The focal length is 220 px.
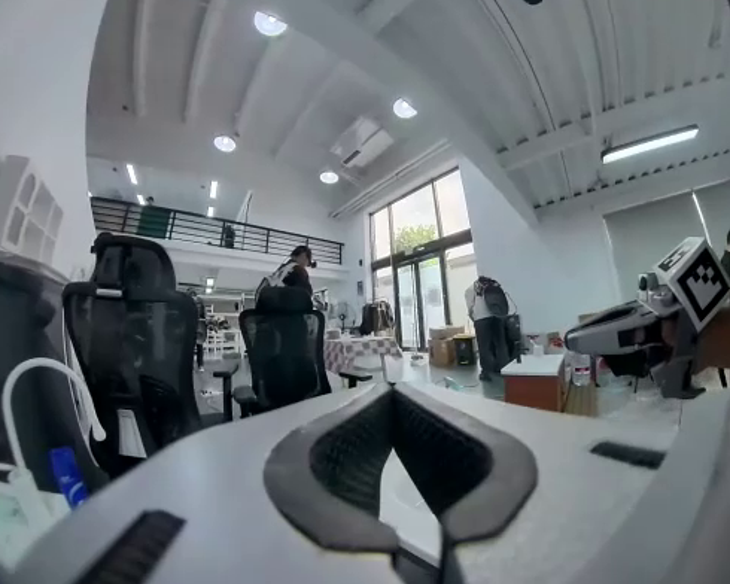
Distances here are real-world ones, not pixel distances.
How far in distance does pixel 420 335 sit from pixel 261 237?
521.2cm

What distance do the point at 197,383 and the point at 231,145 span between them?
5152 millimetres

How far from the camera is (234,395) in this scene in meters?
0.844

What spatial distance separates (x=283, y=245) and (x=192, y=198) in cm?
296.1

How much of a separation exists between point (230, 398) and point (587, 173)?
4.523 m

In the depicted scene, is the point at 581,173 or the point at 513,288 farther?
the point at 513,288

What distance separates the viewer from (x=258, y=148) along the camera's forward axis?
222.06 inches

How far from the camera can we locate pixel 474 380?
9.699 feet

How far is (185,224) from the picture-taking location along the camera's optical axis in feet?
16.235

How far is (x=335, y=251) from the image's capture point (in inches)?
295.58

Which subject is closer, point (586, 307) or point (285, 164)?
point (586, 307)

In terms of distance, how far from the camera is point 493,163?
188.6 centimetres

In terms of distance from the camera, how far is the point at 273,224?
641.5 centimetres

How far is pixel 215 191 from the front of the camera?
18.062 feet

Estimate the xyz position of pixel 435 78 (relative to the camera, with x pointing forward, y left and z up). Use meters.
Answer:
(1.209, -0.499, 1.600)

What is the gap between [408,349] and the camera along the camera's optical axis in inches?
227.73

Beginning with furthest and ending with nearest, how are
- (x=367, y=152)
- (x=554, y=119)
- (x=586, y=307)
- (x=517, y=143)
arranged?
(x=367, y=152), (x=586, y=307), (x=517, y=143), (x=554, y=119)

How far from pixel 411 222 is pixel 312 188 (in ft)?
12.218

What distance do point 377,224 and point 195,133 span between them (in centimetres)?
588.3

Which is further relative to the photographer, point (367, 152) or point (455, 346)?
point (367, 152)

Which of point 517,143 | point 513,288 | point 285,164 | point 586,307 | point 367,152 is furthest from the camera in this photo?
point 285,164

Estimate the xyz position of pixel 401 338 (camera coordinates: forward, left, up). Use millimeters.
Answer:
(5979, -973, -1278)

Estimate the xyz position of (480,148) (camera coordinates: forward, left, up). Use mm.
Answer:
(1682, -1058, 1334)
